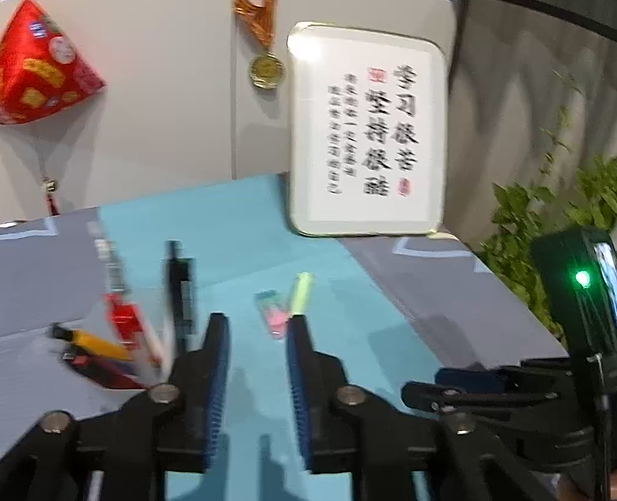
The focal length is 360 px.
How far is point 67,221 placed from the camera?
376 millimetres

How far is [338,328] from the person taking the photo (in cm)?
31.4

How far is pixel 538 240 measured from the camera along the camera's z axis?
133 mm

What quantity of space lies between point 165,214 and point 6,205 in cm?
41.4

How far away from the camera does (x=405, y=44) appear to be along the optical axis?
0.37 meters

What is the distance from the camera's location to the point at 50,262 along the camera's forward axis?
12.59 inches

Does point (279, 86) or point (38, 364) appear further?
point (279, 86)

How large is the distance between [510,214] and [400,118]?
0.36 metres

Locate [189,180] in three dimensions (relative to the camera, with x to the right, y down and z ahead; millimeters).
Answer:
(-232, -137, 672)

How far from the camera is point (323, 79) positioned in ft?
1.18

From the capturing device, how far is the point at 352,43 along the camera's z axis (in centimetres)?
35.6

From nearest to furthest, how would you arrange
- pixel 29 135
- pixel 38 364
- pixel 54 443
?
pixel 54 443
pixel 38 364
pixel 29 135

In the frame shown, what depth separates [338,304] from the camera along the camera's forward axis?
336 millimetres

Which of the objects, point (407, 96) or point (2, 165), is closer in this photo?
point (407, 96)

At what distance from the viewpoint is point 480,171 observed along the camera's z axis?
2.804 ft

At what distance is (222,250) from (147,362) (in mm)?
224

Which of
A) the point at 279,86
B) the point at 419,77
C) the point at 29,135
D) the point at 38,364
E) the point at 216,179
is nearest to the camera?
the point at 38,364

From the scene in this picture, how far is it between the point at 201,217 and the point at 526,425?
0.38m

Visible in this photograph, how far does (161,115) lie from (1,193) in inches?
13.94

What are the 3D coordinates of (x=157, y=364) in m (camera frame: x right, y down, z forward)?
(-0.074, 0.058, 0.162)

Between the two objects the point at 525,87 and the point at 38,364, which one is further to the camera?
the point at 525,87

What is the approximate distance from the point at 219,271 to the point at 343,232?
0.15 metres

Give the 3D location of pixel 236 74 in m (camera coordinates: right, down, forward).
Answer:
(-0.122, -0.313, 0.578)
